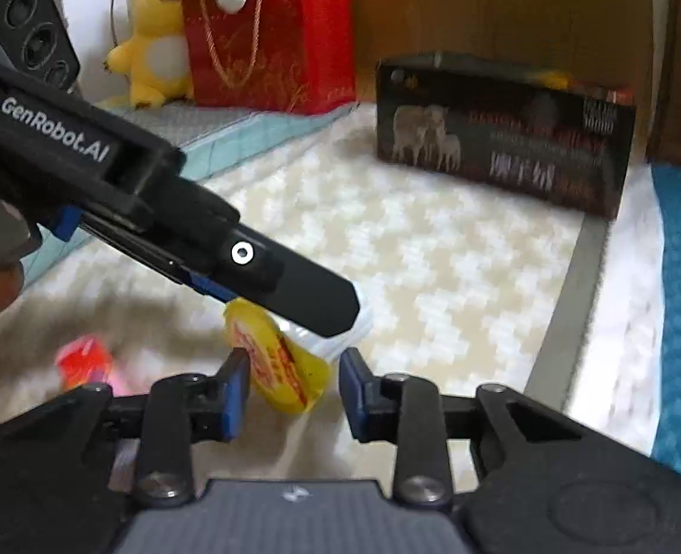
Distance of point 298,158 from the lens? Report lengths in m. 0.379
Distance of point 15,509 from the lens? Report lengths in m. 0.042
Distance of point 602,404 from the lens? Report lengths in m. 0.159
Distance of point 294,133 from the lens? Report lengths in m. 0.453
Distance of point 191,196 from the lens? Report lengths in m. 0.106
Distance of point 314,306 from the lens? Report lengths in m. 0.131
